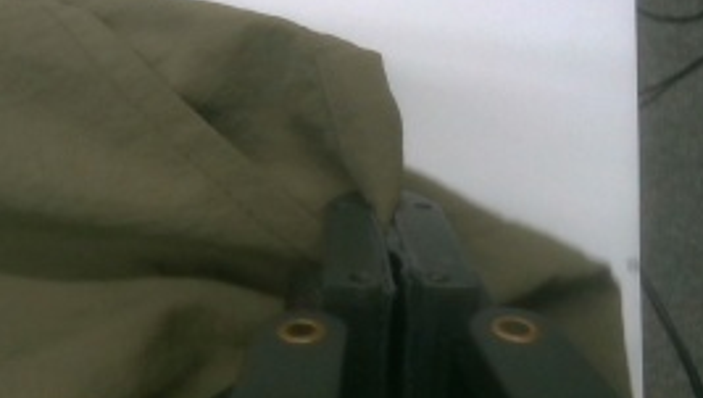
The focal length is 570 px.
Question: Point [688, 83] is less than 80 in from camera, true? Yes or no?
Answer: yes

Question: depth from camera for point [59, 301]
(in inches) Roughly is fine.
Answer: approx. 5 in

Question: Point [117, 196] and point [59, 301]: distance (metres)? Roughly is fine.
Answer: approx. 0.03 m

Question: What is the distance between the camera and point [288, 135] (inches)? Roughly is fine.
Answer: approx. 6 in

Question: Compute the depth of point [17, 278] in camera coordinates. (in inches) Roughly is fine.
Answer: approx. 5 in

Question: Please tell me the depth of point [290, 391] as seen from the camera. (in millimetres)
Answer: approx. 60 mm

